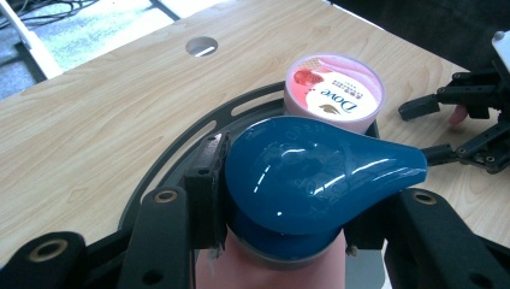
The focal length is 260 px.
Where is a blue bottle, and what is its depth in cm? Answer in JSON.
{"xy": [313, 181], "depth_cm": 7.3}
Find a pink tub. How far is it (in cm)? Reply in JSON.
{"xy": [333, 90], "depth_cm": 24.9}
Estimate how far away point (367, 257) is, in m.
0.231
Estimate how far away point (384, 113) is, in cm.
33.0
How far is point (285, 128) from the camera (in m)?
0.083
